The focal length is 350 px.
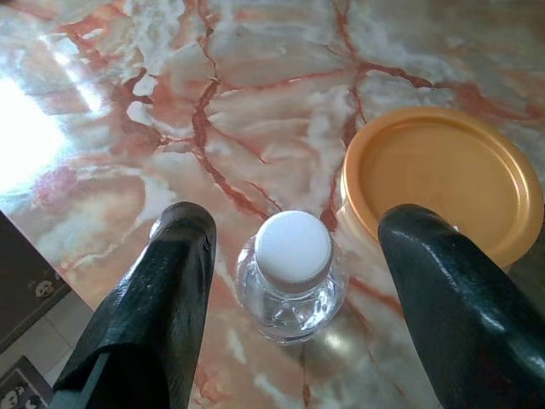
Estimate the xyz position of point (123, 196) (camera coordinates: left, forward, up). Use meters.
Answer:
(0.129, 0.295, 0.004)

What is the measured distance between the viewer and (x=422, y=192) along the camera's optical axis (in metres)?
0.236

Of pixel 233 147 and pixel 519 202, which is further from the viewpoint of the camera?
pixel 233 147

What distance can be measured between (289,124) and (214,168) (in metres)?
0.083

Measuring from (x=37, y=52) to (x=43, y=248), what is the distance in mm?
246

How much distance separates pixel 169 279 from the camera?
66 millimetres

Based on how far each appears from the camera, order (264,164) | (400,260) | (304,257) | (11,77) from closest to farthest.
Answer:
(400,260) < (304,257) < (264,164) < (11,77)

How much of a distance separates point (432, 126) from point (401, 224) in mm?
193

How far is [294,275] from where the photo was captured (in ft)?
0.407

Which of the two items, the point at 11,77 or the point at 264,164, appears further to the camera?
the point at 11,77

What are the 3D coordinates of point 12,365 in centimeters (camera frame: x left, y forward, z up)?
(69.1, 90.4, -43.4)

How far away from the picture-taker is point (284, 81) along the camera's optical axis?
35.6 centimetres

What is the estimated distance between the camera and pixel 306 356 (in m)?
0.234

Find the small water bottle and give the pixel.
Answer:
(291, 265)

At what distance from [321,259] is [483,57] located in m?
0.367

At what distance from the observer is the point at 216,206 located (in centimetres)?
28.9

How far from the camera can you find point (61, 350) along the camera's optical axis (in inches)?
36.01

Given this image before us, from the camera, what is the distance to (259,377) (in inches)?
9.00
